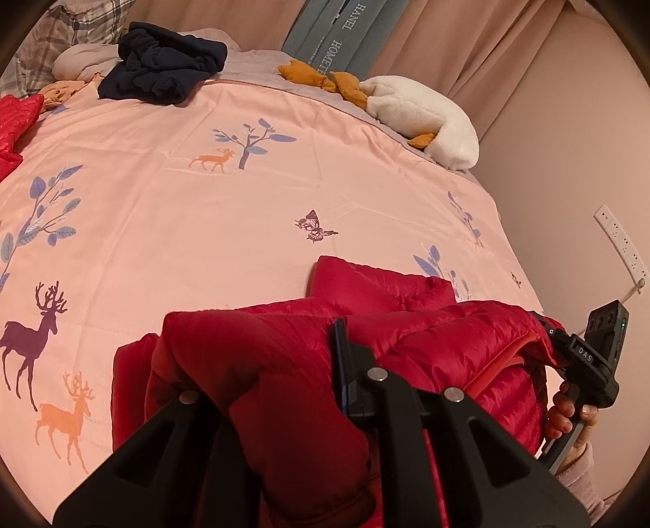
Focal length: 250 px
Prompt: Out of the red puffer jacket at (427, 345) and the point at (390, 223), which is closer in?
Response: the red puffer jacket at (427, 345)

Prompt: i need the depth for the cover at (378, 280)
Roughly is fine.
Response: approx. 27 centimetres

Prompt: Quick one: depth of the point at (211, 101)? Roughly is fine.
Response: approx. 44 centimetres

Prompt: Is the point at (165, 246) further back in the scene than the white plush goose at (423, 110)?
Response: no

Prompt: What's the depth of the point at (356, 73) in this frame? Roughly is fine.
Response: approx. 100 centimetres

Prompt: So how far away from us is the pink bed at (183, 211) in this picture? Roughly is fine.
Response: approx. 24 centimetres

